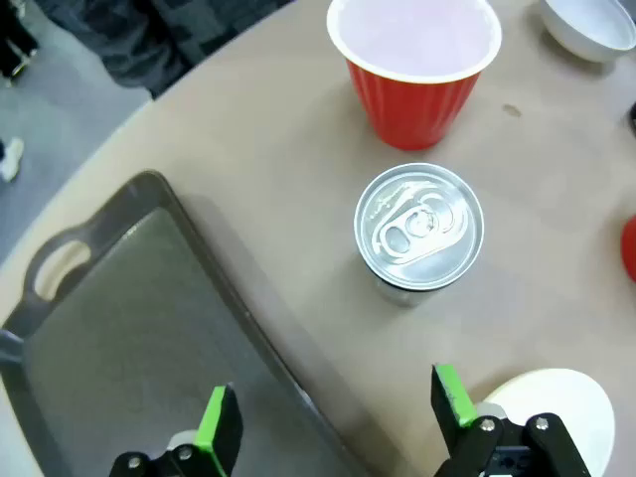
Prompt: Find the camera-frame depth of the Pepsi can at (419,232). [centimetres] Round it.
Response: 13cm

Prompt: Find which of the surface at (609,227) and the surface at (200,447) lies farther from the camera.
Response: The surface at (609,227)

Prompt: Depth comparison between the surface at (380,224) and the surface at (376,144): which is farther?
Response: The surface at (376,144)

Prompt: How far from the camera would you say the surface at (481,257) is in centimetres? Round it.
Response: 23cm

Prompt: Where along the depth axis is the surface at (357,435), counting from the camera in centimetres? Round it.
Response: 22cm

